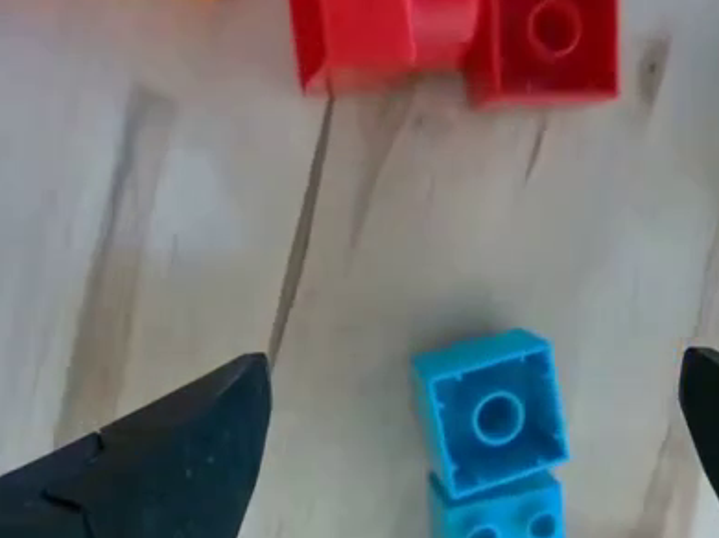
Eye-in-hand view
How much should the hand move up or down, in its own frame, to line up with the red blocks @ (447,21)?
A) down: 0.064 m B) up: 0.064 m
B) up: 0.064 m
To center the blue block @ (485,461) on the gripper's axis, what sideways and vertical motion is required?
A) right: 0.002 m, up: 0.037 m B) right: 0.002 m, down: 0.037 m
B) right: 0.002 m, down: 0.037 m
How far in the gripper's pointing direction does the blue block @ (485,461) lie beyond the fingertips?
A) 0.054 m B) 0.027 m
B) 0.027 m
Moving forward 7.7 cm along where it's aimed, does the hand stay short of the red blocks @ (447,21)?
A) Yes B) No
B) No
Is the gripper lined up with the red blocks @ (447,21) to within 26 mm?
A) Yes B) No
B) No
